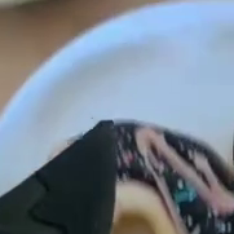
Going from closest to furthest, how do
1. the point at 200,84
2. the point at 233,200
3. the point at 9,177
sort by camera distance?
1. the point at 233,200
2. the point at 9,177
3. the point at 200,84

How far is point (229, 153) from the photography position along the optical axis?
0.18 meters

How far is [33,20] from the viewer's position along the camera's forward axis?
214 millimetres

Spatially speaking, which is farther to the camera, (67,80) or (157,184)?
(67,80)

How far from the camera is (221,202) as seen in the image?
0.14 metres

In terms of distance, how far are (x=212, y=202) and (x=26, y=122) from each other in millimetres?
80

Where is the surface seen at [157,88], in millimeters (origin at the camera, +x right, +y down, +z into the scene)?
(18, -13, 191)

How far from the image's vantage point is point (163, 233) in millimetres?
143

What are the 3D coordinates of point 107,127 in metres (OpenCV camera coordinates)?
(-0.002, 0.002, 0.105)

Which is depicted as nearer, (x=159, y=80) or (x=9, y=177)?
(x=9, y=177)

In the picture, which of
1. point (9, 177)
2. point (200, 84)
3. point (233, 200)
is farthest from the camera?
point (200, 84)

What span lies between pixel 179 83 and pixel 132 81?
0.02 metres

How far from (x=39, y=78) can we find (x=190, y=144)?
6.9cm

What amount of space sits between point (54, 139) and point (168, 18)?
0.07 m

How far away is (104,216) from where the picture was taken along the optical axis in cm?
9.1

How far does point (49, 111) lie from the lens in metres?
0.18

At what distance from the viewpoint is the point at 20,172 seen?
16.9 cm

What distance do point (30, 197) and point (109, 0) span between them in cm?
16.4

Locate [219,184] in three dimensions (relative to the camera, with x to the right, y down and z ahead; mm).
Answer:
(35, 23, 146)

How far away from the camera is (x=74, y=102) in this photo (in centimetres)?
18.4

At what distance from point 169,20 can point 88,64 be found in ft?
0.14

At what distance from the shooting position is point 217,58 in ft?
0.63
